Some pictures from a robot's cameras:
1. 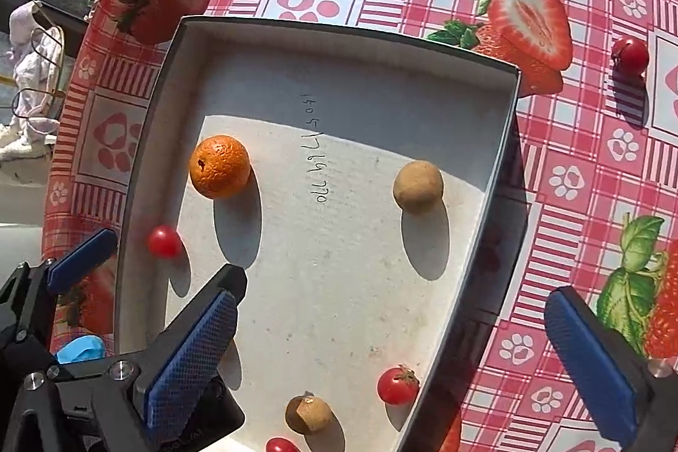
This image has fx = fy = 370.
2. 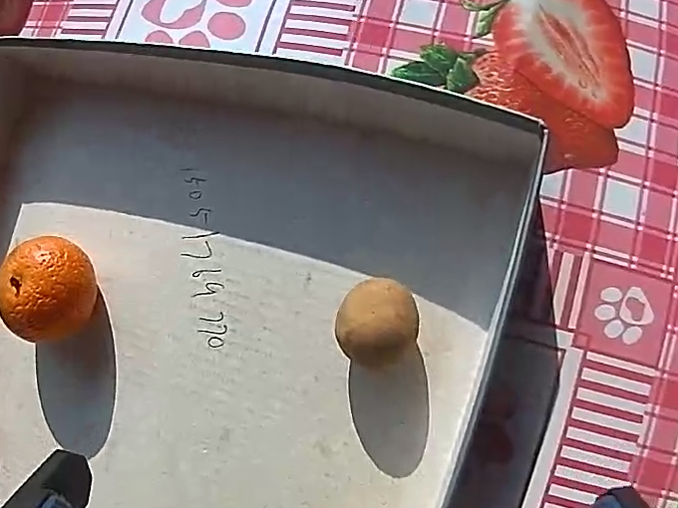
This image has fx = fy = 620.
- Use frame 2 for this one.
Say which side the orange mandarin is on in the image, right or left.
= left
